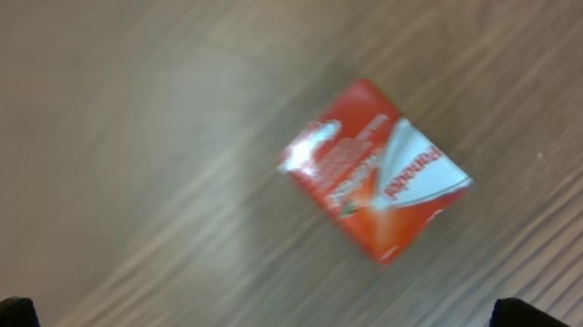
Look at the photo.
What's the camera's distance to point (x=176, y=211)?

About 11.8 in

Is point (x=31, y=179) out past 6 in from the camera?

Yep

what depth is point (x=212, y=25) at

About 11.5 in

